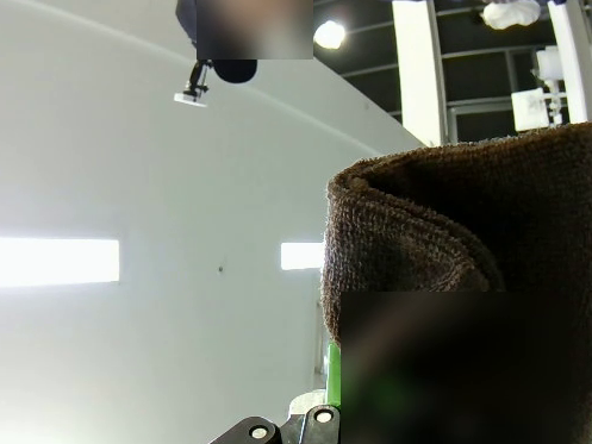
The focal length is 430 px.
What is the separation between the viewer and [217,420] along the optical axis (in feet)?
6.99

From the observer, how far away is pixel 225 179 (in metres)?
2.26

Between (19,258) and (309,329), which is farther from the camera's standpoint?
(309,329)

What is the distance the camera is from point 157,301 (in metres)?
1.86

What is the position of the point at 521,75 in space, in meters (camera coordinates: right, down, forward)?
(3.232, -2.107, 5.425)

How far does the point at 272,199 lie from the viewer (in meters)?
2.59

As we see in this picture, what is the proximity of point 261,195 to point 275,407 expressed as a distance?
1318 mm

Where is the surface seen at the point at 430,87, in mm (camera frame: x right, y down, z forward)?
(1939, -1933, 5851)

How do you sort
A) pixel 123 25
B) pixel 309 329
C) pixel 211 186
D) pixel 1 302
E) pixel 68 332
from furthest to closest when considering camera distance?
pixel 309 329
pixel 211 186
pixel 123 25
pixel 68 332
pixel 1 302

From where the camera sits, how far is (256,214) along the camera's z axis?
2468mm

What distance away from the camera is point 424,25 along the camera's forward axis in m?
5.89

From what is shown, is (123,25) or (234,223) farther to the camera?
(234,223)

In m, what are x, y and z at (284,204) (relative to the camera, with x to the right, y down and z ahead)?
(-0.073, -0.112, 2.698)

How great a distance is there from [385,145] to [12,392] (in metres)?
3.76

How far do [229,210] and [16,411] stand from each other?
1.44 meters

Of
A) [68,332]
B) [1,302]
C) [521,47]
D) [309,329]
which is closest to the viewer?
[1,302]

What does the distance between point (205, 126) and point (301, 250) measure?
1.10m

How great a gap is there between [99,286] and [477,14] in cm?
602.3

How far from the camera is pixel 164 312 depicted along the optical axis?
6.198 ft

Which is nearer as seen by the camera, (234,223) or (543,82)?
(234,223)

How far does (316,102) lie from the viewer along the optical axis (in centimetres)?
305.9

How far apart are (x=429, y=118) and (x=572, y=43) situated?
4.47 m

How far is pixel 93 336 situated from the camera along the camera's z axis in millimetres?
1558
